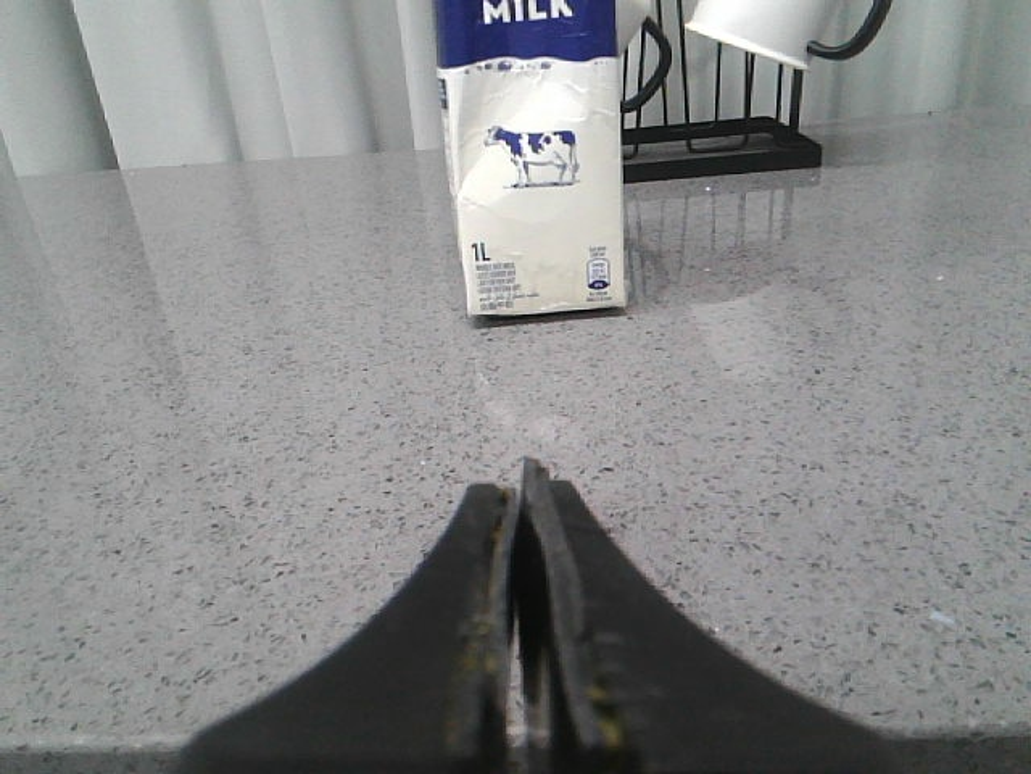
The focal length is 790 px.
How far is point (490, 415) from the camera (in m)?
0.298
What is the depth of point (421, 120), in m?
0.738
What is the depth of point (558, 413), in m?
0.295
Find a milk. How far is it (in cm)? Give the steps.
Pixel: (532, 179)
Edge pixels: (447, 159), (621, 159)
Size in pixels = 621 - 447 = 174 px
Physical size ≈ 7.4 cm
Depth = focal length · physical size / size in pixels = 790 · 7.4 / 174 = 33.6 cm
